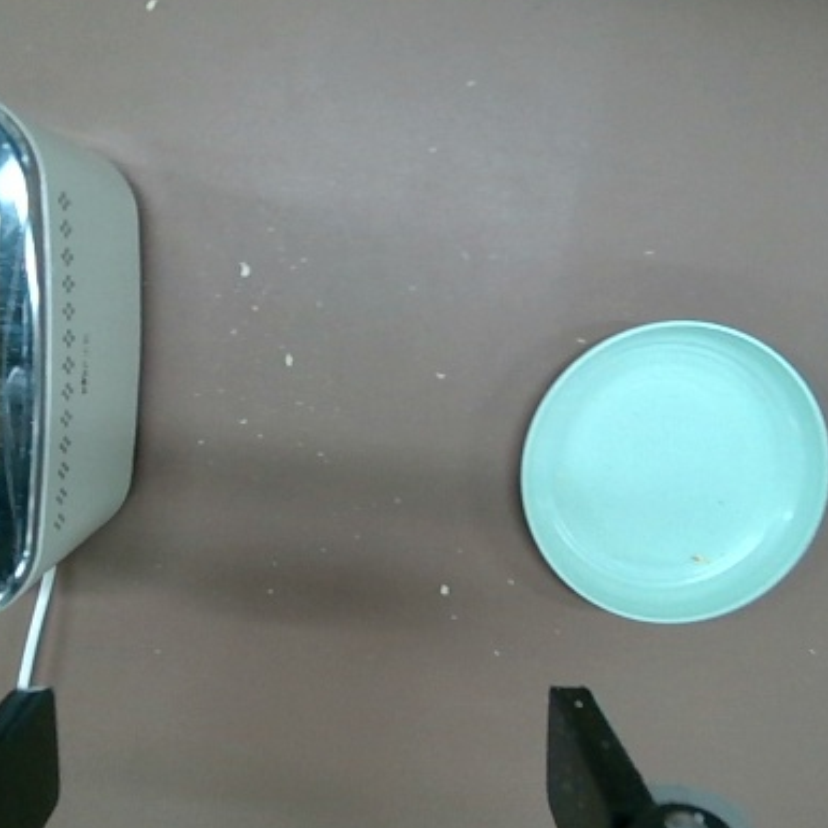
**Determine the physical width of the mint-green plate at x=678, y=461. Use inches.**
7.8

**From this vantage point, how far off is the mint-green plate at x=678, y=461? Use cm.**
54.6

